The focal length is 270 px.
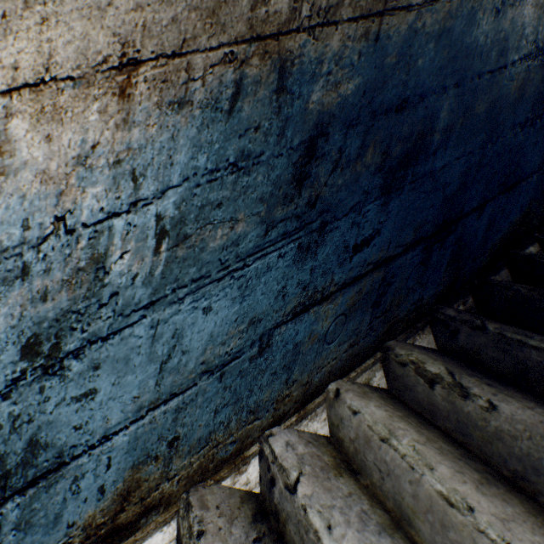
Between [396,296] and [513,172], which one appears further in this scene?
[513,172]

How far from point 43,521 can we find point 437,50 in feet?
6.25

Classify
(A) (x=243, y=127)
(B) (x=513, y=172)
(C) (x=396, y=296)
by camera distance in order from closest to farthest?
1. (A) (x=243, y=127)
2. (C) (x=396, y=296)
3. (B) (x=513, y=172)

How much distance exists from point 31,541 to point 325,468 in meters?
0.83

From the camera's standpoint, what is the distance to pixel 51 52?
55 centimetres

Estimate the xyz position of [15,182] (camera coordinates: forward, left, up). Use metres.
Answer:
(0.56, 0.53, 0.19)

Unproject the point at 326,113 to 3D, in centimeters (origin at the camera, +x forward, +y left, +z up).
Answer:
(84, -17, 49)

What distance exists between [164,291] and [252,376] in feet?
1.37

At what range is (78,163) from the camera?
0.60 meters

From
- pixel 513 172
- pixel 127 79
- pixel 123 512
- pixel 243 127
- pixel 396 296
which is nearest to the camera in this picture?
pixel 127 79

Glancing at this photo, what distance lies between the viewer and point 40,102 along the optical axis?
555 millimetres

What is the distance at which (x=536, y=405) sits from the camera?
0.83 meters

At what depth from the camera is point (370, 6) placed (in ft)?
2.71

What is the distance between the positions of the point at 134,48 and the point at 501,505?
53.3 inches

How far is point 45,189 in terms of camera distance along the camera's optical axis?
0.59 meters

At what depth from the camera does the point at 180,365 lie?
801 millimetres

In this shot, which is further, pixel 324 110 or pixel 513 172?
pixel 513 172

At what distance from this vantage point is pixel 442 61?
3.26 ft

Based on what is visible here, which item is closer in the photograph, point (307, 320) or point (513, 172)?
point (307, 320)

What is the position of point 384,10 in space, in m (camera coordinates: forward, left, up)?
(0.85, -0.35, 0.82)

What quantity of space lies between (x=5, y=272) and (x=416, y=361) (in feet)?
4.16

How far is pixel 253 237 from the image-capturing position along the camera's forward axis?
0.82 m

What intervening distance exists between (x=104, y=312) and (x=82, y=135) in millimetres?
410
